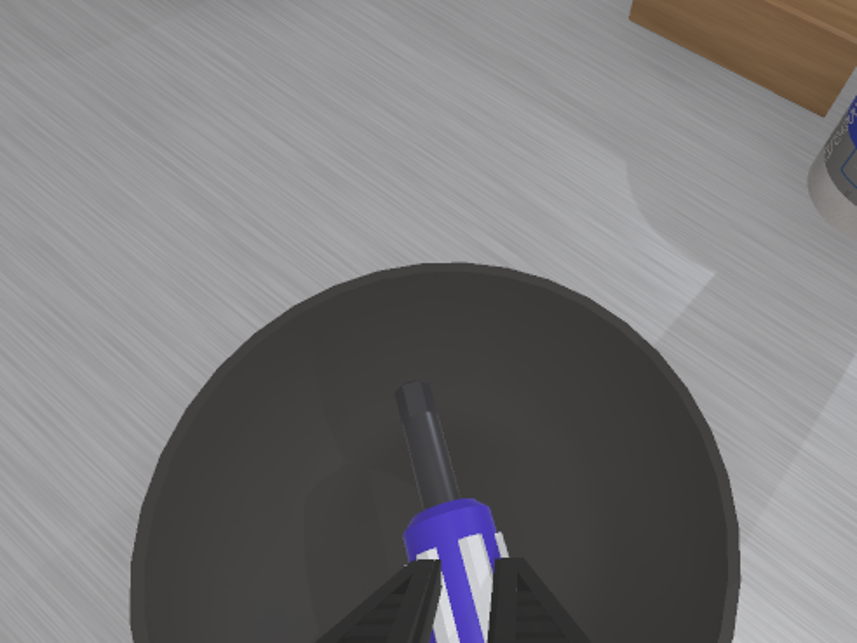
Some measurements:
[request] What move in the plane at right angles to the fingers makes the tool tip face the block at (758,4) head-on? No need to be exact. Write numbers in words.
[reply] Right: ten centimetres and up: fourteen centimetres
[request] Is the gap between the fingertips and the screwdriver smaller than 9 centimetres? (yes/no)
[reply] Yes
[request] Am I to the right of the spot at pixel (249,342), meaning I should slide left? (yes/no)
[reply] Yes
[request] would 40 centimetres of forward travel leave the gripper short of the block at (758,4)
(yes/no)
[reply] No
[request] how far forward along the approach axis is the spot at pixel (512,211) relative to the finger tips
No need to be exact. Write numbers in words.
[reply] Fourteen centimetres
